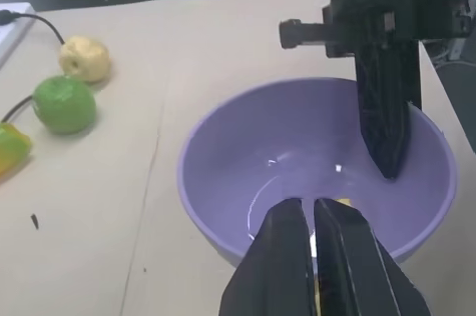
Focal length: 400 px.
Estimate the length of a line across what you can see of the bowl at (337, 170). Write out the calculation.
Actual span ≈ 12.7 cm
Endpoints: (178, 172), (455, 169)
Span in the image = √((455 - 178)² + (172 - 169)²) = 277 px
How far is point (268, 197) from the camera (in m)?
0.219
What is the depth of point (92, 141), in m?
0.479
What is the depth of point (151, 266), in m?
0.372
